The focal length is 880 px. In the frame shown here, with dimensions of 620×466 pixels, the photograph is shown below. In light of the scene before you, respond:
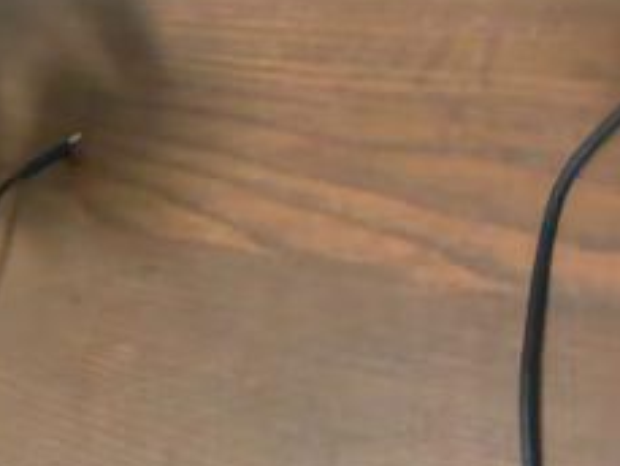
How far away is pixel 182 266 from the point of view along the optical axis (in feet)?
1.276

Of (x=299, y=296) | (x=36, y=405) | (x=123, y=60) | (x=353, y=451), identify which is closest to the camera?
(x=353, y=451)

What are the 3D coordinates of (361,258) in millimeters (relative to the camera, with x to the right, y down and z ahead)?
(20, 10, 360)

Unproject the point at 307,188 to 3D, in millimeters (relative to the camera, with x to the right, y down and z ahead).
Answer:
(-2, -20, 379)

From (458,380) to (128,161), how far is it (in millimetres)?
187

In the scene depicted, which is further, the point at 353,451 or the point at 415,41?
the point at 415,41

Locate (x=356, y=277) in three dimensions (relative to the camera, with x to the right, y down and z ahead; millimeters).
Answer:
(17, 17, 359)

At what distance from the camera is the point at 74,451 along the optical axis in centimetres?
37.9

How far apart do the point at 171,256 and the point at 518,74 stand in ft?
0.547

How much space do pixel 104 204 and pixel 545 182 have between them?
0.201 m

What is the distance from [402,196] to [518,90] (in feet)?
0.207

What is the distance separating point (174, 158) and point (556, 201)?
0.563ft

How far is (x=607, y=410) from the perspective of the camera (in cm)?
31.2

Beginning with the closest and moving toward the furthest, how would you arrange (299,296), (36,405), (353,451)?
1. (353,451)
2. (299,296)
3. (36,405)

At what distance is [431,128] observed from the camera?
0.368 meters

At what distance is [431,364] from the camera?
337 mm

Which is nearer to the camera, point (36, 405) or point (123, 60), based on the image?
point (36, 405)

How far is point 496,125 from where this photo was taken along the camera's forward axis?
357 millimetres

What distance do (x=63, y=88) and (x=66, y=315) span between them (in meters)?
0.124

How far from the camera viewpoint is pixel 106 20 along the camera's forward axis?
454 millimetres

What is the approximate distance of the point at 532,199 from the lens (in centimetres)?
34.4

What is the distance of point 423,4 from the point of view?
38.7cm
